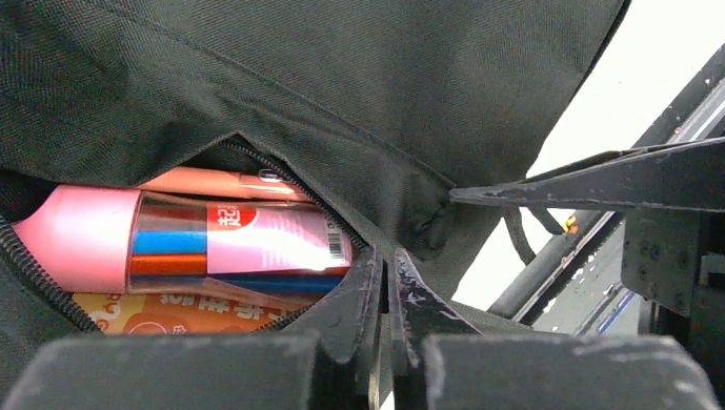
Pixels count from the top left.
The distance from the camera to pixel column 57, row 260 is 16.7cm.
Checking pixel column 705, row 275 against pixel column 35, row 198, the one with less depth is pixel column 705, row 275.
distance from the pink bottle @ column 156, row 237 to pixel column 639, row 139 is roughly 36.2cm
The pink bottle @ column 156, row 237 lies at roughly 17.7cm from the camera.
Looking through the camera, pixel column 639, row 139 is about 35.7cm away.
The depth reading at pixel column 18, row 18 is 14.5cm.
